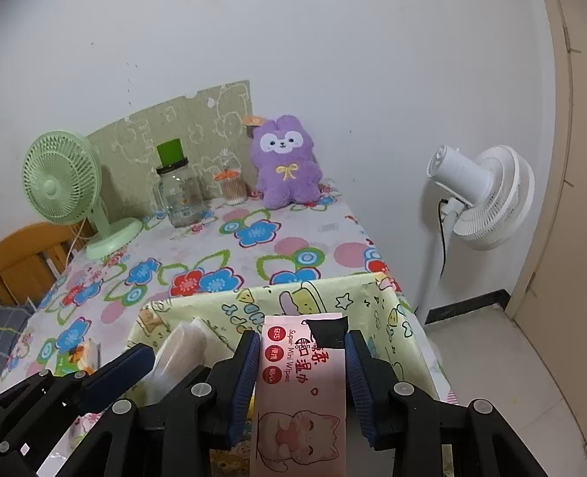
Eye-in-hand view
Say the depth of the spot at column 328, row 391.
0.098 meters.
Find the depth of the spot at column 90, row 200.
0.444 meters.
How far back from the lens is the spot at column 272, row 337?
0.120 meters.
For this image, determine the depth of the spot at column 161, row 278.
0.395 meters.
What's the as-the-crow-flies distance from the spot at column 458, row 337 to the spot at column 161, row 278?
1.176 meters.
